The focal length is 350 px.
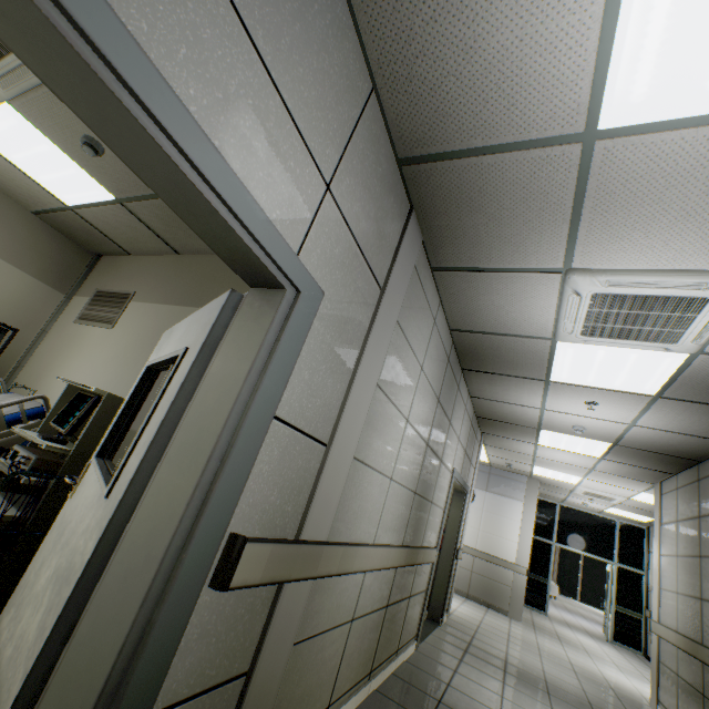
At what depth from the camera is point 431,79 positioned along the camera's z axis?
66.6 inches

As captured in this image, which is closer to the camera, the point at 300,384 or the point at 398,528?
the point at 300,384

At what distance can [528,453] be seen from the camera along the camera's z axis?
734 cm

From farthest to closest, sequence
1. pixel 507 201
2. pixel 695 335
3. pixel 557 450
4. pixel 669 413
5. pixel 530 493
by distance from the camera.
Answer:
pixel 530 493
pixel 557 450
pixel 669 413
pixel 695 335
pixel 507 201

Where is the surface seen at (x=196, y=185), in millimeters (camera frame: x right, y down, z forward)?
(-454, -485, 1019)

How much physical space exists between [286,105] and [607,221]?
1888mm

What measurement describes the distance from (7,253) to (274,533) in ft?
17.2

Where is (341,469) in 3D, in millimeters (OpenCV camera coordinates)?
(-71, 643, 1988)

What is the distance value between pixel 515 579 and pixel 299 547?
9.30 metres

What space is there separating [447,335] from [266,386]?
277 centimetres

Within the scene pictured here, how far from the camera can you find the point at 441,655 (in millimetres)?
4375

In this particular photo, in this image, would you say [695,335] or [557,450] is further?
[557,450]

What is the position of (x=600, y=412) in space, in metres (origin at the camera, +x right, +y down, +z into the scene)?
(3.09, 0.73, 4.44)

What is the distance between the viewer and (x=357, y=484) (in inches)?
88.7

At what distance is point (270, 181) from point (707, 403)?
453 cm

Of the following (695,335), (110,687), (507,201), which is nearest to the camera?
(110,687)

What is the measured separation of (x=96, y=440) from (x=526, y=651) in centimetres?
723

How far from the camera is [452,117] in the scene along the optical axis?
1.82 meters

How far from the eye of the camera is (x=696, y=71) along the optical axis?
138cm

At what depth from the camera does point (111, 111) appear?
2.83 feet

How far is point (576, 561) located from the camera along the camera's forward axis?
21.0 metres

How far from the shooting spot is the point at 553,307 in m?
2.91

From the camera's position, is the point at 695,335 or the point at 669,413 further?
the point at 669,413
